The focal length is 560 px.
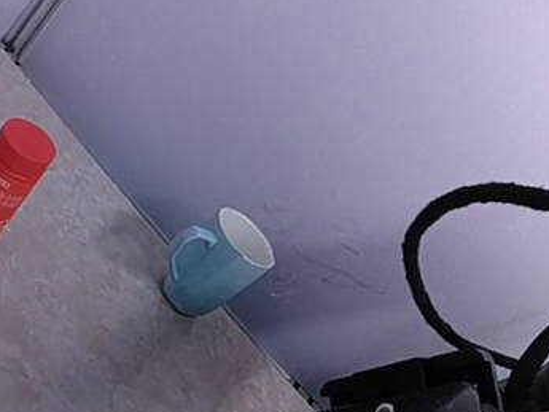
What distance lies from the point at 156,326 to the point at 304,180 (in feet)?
0.902

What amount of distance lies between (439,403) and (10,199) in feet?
1.291

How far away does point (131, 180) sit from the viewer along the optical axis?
2.589 feet

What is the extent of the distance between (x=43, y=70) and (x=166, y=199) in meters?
0.282

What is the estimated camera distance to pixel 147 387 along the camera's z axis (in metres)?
0.493

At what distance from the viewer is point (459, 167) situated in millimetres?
670

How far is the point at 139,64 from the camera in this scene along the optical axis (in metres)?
0.752

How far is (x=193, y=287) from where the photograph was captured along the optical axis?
591 mm

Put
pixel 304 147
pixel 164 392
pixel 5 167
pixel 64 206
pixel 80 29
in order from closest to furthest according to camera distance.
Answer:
pixel 5 167 → pixel 164 392 → pixel 64 206 → pixel 304 147 → pixel 80 29

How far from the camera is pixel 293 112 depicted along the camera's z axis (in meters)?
0.711

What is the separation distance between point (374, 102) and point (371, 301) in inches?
10.17

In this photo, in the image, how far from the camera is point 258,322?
2.556 feet

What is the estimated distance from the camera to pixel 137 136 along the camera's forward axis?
772 millimetres

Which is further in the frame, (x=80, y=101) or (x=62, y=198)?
(x=80, y=101)

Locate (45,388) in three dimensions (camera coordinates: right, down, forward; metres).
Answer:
(-0.181, 0.141, 0.401)

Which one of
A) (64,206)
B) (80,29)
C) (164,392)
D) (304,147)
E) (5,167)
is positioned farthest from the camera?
(80,29)

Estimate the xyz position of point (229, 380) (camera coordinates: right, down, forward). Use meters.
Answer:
(-0.049, 0.192, 0.597)

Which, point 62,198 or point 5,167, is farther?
point 62,198

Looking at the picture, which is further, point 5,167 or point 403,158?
point 403,158

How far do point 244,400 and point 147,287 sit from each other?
0.165 metres

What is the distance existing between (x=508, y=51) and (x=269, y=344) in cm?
50.6

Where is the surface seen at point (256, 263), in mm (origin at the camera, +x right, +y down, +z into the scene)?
(-19, 62, 605)

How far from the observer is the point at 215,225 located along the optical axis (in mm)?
578
